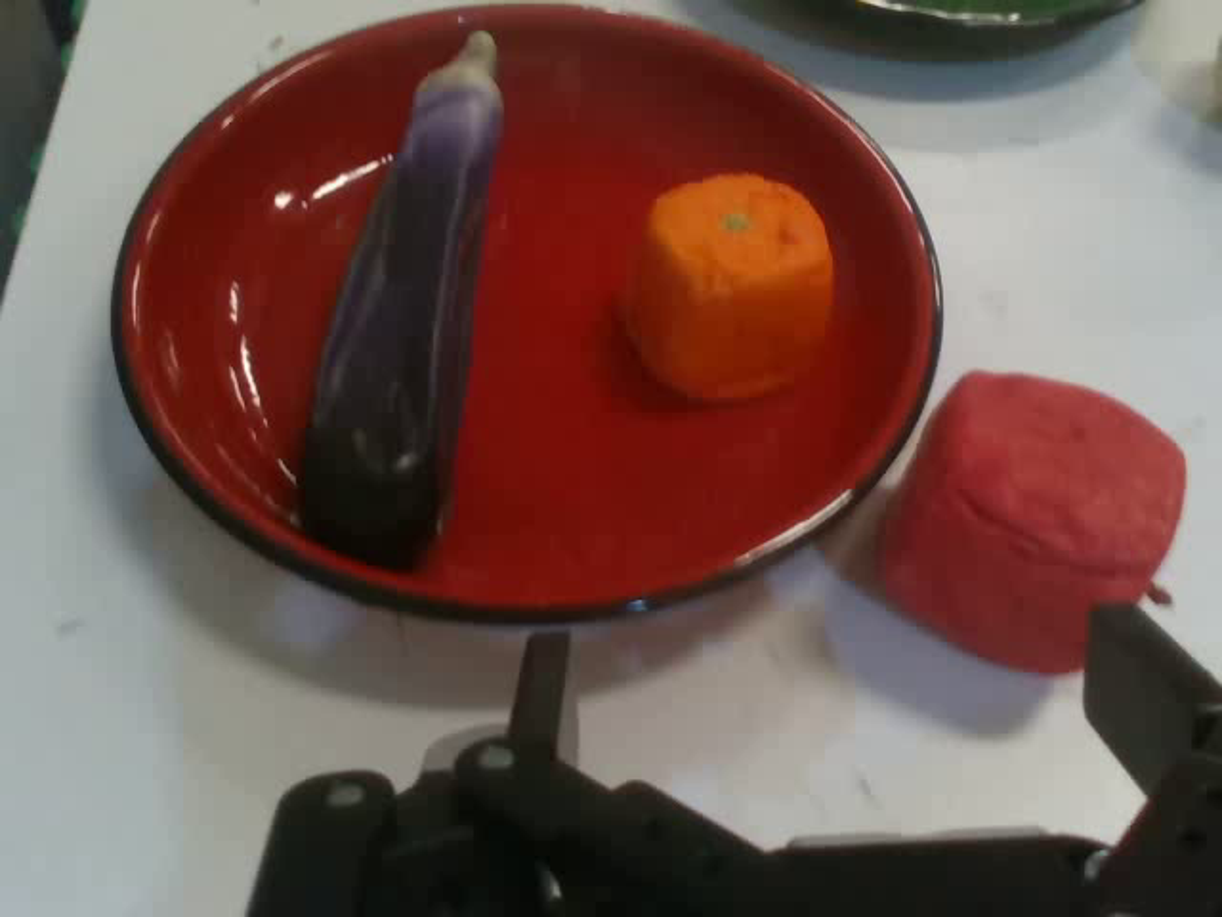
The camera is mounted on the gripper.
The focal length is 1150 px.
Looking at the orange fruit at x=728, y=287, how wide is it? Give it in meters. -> 0.064 m
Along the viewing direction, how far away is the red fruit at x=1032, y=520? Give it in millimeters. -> 276 mm
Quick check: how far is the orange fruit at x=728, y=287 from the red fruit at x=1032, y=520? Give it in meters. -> 0.108 m
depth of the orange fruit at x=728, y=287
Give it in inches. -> 13.1 in
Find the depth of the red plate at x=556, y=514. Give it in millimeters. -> 340 mm
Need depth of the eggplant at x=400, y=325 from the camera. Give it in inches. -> 13.0 in
